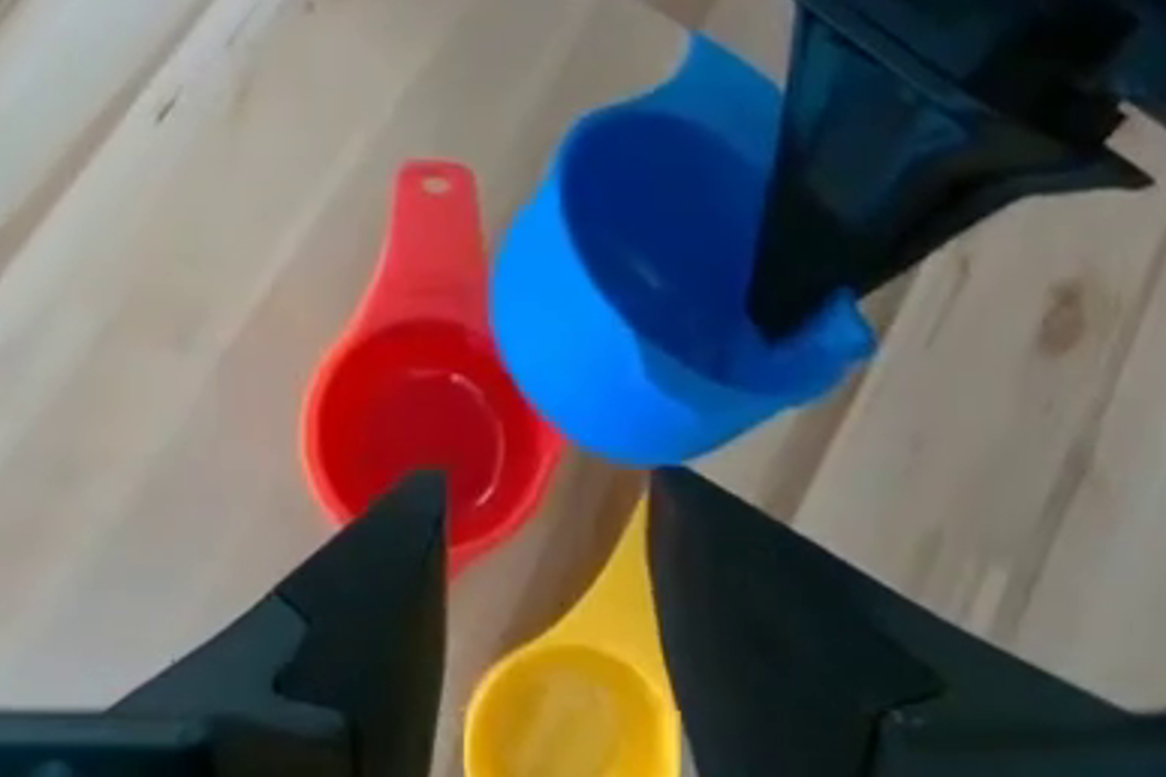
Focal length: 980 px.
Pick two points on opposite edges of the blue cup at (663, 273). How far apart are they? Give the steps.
Real size ≈ 7.5 cm
Endpoints: (587, 116), (742, 433)
Size in the image = √((742 - 587)² + (433 - 116)²) = 353 px
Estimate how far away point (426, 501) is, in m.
0.095
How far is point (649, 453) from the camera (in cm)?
20.5
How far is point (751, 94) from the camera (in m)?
0.235
